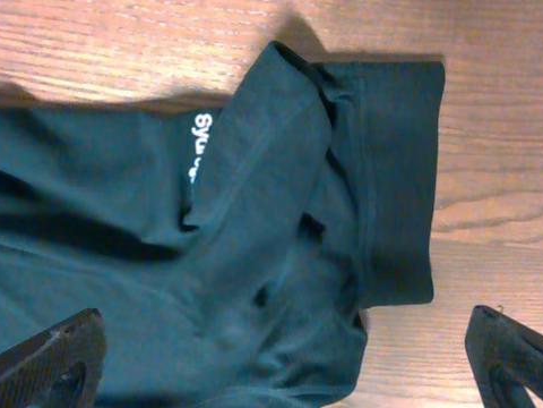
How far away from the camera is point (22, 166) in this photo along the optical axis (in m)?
0.289

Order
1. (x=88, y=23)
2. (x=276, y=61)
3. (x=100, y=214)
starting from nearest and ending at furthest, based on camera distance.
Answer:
1. (x=276, y=61)
2. (x=88, y=23)
3. (x=100, y=214)

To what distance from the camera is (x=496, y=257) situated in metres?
0.309

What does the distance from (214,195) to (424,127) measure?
0.168m

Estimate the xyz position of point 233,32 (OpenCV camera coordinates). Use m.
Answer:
(-0.027, -0.124, 0.264)

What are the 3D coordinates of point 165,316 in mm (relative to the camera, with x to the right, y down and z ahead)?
(-93, 99, 327)

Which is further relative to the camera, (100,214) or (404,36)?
(100,214)

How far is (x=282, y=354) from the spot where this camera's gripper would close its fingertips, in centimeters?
25.6

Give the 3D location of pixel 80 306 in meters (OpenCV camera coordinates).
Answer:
(-0.166, 0.090, 0.325)

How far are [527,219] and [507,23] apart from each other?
156 mm

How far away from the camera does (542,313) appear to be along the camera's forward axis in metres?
0.323

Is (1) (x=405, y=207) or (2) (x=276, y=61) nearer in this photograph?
(2) (x=276, y=61)

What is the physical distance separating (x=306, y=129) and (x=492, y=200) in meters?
0.168

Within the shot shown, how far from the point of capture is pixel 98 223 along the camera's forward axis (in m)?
0.301

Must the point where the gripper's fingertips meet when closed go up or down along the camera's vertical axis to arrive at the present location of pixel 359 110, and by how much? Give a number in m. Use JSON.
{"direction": "up", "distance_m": 0.103}

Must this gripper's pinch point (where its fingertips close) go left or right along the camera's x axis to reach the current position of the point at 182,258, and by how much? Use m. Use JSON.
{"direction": "left", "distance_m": 0.077}

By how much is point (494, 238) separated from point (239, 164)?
0.224 meters

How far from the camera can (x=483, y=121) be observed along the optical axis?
0.916 feet

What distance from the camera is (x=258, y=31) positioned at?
0.866 ft

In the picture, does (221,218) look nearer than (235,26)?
No

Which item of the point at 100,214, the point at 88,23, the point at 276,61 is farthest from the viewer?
the point at 100,214

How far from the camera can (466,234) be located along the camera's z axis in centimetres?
30.4

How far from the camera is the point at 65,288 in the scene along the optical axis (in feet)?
1.050

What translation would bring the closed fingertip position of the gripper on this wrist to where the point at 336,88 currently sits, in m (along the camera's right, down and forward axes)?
(0.044, -0.116, 0.166)

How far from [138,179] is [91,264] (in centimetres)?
8.1

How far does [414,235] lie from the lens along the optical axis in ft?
0.985

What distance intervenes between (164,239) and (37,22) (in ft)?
0.598
